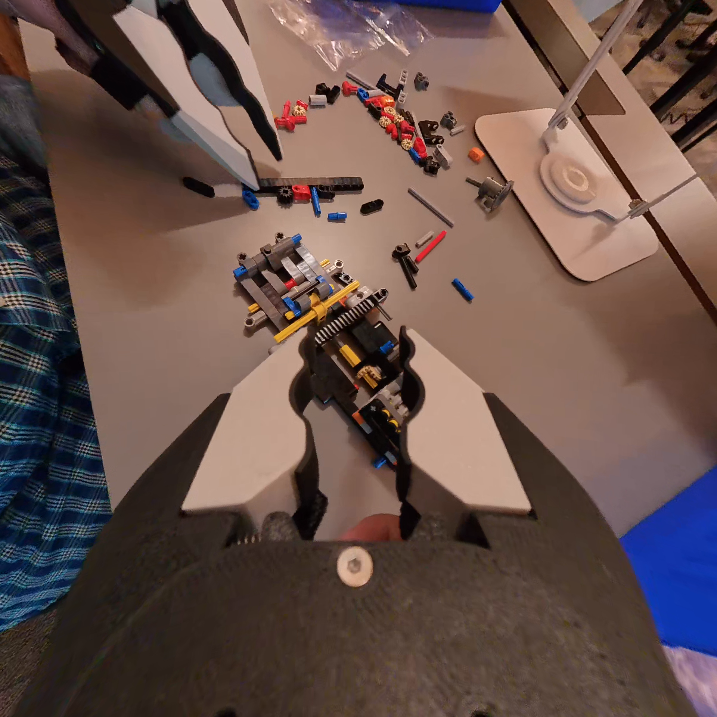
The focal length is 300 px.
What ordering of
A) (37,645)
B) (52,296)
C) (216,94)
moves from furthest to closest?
(37,645) > (216,94) > (52,296)

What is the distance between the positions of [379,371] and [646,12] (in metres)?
4.584

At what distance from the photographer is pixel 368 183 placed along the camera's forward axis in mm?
280

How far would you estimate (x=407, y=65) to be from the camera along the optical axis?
348 millimetres

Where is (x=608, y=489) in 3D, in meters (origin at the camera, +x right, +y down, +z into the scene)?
(0.201, 0.105, 0.242)

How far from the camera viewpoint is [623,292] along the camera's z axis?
32.1 centimetres

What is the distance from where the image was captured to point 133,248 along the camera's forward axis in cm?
20.8

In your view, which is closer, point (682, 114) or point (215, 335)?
point (215, 335)

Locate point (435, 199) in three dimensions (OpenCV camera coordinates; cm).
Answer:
(7.6, -15.6, 29.5)

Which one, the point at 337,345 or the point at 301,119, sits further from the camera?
the point at 301,119

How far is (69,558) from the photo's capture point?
24.0 centimetres

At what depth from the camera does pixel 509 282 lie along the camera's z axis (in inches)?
11.24

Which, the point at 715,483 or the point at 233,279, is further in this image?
the point at 715,483

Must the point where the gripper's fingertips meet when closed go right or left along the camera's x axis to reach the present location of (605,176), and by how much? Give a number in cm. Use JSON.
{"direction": "right", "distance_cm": 30.5}

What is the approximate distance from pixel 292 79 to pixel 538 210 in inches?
11.15

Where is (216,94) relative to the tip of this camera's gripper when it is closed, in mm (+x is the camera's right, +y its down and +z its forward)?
(-107, -183, 73)

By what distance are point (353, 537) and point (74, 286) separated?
0.773 ft

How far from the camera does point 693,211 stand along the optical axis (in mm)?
406

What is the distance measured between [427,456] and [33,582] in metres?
0.337

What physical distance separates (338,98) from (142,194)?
0.214 meters

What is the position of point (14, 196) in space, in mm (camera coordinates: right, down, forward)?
(-269, -127, 235)

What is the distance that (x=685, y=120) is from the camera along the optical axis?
6.993ft

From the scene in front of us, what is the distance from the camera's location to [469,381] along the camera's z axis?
0.321 ft

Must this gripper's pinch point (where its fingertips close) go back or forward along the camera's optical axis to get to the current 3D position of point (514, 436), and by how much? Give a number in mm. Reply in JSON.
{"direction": "back", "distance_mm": 74}

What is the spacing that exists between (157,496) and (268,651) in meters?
0.039

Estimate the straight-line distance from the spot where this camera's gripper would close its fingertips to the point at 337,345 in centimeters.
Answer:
7.2

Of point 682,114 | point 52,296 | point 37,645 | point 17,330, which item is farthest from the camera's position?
point 682,114
